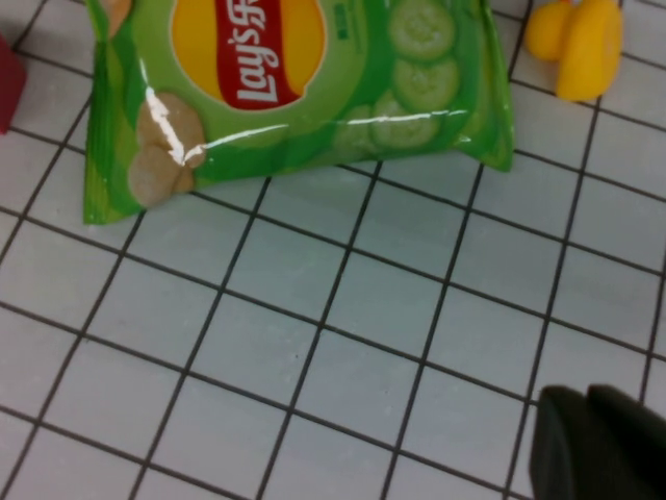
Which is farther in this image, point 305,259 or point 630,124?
point 630,124

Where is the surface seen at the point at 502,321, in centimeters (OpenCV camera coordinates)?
(7.9, 2.6, 29.1)

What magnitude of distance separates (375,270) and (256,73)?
0.102 metres

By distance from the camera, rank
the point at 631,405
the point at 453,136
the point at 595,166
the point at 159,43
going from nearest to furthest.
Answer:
1. the point at 631,405
2. the point at 159,43
3. the point at 453,136
4. the point at 595,166

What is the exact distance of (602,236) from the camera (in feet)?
1.011

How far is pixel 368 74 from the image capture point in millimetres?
269

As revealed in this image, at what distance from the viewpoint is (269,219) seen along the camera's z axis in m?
0.300

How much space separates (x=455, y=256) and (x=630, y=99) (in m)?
0.134

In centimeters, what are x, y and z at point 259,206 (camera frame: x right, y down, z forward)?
(-3.4, -2.7, 30.1)

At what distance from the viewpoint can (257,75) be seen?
10.38 inches

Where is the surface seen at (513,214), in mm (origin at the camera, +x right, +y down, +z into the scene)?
(89, -24, 309)

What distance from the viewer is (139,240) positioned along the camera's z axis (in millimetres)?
292

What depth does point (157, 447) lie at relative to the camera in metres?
0.264

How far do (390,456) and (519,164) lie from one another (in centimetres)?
15.7

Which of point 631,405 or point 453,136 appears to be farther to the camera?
point 453,136

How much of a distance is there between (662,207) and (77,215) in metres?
0.282

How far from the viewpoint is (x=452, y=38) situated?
0.902ft

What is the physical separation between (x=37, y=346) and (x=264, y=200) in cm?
11.9

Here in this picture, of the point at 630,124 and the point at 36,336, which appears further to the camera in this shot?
the point at 630,124

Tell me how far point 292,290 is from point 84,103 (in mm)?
139

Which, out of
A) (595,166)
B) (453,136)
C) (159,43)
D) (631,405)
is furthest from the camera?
(595,166)

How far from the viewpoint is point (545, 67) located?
339 mm

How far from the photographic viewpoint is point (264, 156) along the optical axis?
0.274 metres
